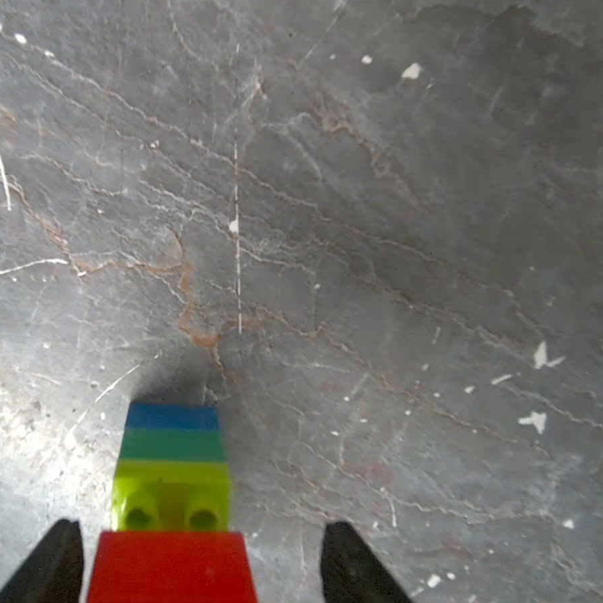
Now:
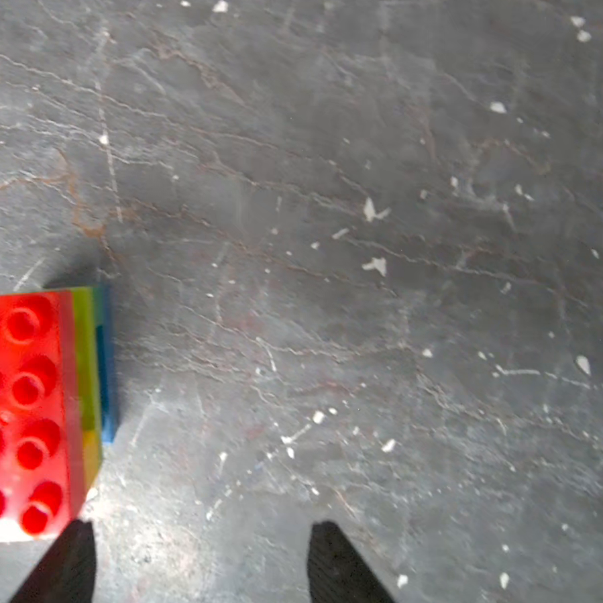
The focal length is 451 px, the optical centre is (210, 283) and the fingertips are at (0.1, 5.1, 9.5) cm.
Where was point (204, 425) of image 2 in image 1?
[302, 578]
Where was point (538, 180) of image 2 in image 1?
out of view
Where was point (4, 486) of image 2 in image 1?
out of view
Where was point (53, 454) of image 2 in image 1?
out of view
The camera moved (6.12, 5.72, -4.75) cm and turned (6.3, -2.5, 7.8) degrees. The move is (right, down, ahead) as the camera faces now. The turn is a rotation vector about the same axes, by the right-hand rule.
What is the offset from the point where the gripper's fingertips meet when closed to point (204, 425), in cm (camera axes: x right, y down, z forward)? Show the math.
Match in image 1: (302, 578)
Lens distortion: small
Without the rotation = (302, 578) rotated by (-6.3, 2.5, -7.8) degrees = (378, 640)
Disparity in y = 640 - 425 = 215 px
Pixels from centre = 640 - 283 = 357 px
Depth = (focal length * move down - pixels from centre * move ahead) / disparity = (451 * 5.72 - 357 * (-4.75)) / 215 = (2579.72 - (-1695.75)) / 215 = 4275.47 / 215 = 19.9 cm
Right of the camera: about -0.3 cm
Down from the camera: about 5.9 cm
From the fingertips = (right, down, depth) - fingertips = (-0.3, 5.9, 19.9) - (0.1, 5.1, 9.5) = (-0.4, 0.8, 10.4) cm
If I closed now, would that point be between the fingertips? no
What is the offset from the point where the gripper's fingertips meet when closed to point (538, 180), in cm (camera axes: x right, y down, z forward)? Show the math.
Match in image 1: out of view, so can't triangulate
Depth by eye: about 21.1 cm
Right of the camera: about 15.4 cm
Down from the camera: about -4.5 cm
From the fingertips = (right, down, depth) - fingertips = (15.4, -4.5, 21.1) - (0.1, 5.1, 9.5) = (15.3, -9.6, 11.6) cm
If I closed now, would that point be between the fingertips? no
